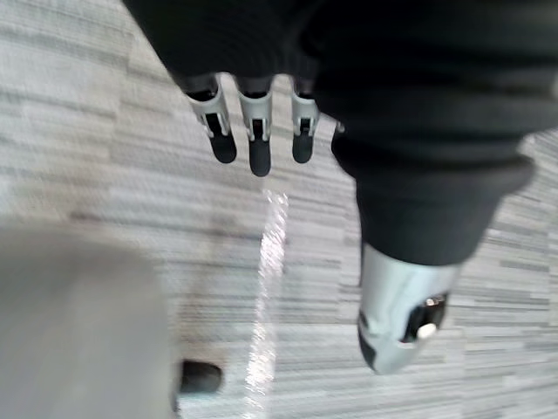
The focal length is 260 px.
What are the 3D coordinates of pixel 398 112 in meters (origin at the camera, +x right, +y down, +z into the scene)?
(0.021, -0.020, 0.049)

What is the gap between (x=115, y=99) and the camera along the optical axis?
476mm

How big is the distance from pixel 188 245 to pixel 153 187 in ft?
0.413

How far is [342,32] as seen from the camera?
0.218 feet

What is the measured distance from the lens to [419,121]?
48 mm

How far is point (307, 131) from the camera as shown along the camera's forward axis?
172 mm

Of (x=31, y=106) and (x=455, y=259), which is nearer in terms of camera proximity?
(x=455, y=259)

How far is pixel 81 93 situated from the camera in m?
0.456

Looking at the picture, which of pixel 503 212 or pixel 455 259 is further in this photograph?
pixel 503 212

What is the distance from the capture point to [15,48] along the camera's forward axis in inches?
16.66

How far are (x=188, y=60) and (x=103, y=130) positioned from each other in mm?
503

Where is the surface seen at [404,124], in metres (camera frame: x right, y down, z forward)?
(0.022, -0.017, 0.050)

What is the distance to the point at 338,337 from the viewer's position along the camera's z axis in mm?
605

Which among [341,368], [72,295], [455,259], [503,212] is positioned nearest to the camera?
[455,259]

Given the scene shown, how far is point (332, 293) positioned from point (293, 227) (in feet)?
0.593

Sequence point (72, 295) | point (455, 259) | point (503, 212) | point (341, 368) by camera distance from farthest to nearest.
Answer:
point (503, 212)
point (341, 368)
point (72, 295)
point (455, 259)

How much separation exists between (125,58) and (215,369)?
1.998 ft

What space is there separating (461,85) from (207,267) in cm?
51.8

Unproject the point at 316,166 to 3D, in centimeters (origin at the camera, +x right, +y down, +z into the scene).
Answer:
(7.3, -12.0, 62.0)

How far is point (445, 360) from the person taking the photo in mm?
716

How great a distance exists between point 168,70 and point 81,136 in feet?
1.602

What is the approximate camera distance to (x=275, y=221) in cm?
57.1

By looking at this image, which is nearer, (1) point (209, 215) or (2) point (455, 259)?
(2) point (455, 259)
